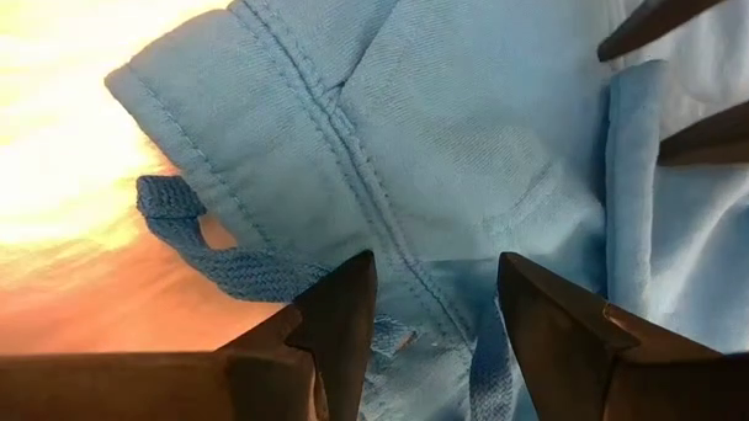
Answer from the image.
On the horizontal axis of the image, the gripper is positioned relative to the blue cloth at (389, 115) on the right.
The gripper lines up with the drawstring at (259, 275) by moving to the left.
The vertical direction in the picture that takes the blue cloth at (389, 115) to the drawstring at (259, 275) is down.
